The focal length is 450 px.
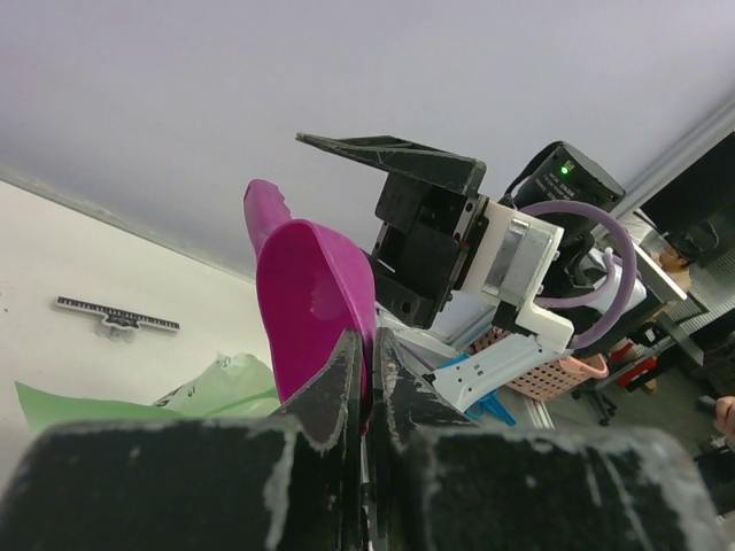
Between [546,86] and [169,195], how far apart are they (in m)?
0.617

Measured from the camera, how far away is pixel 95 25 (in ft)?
1.835

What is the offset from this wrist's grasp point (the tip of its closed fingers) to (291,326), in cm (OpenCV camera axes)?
(-3.6, 0.4, 5.5)

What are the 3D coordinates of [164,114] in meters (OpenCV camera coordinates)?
(-0.303, -0.232, 0.641)

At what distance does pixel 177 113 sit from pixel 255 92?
0.388 feet

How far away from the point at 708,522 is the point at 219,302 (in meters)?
0.725

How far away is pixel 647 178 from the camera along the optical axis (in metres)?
0.786

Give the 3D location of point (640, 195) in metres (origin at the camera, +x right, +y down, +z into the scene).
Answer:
(0.473, -0.141, 0.791)

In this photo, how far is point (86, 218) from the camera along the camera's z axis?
65.0cm

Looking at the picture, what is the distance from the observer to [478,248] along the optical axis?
274mm

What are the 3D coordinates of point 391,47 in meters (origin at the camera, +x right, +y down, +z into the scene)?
(0.023, -0.314, 0.616)

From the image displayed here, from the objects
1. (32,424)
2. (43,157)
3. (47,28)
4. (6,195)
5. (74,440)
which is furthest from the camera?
(43,157)

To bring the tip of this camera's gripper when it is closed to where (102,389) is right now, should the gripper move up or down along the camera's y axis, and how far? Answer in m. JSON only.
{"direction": "down", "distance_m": 0.112}

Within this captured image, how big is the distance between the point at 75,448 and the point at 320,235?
151mm

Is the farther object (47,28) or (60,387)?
(47,28)

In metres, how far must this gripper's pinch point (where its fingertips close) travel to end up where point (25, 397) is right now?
0.256

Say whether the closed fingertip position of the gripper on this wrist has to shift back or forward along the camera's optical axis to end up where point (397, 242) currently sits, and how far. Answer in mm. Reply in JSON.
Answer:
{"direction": "forward", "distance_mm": 192}

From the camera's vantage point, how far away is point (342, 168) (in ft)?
2.401

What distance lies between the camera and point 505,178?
77.5cm

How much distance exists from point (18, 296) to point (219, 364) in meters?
0.341

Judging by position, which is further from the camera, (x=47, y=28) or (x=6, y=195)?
(x=6, y=195)

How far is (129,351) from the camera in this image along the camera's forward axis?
55.7 cm

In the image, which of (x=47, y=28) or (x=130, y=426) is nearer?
(x=130, y=426)

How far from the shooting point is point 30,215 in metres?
0.597

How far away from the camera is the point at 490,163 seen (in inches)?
29.52

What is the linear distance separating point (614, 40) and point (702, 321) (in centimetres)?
387.9

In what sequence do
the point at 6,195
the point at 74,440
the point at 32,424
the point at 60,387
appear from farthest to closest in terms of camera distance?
the point at 6,195
the point at 60,387
the point at 32,424
the point at 74,440
